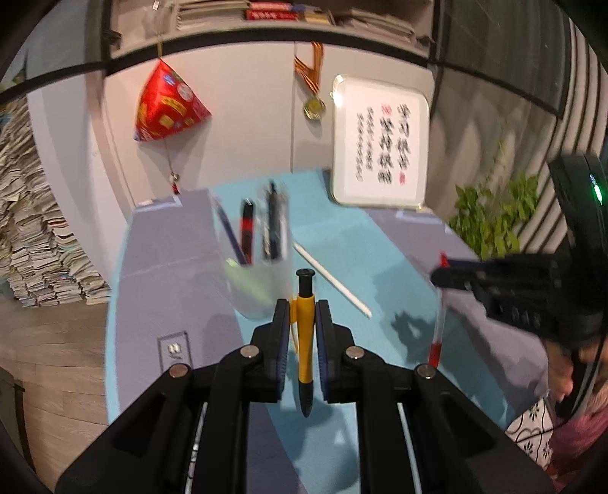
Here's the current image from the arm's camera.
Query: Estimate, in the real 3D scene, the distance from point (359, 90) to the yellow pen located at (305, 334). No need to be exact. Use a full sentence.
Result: Measured point to point, point (359, 90) and the yellow pen located at (305, 334) are 41 centimeters apart.
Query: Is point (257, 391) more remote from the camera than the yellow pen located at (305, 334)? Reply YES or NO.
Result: NO
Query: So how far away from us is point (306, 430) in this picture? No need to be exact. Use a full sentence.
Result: Point (306, 430) is at a depth of 17 centimeters.
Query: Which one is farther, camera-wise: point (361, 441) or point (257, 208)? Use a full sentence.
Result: In terms of distance to the camera, between point (361, 441) and point (257, 208) the larger belongs to point (257, 208).
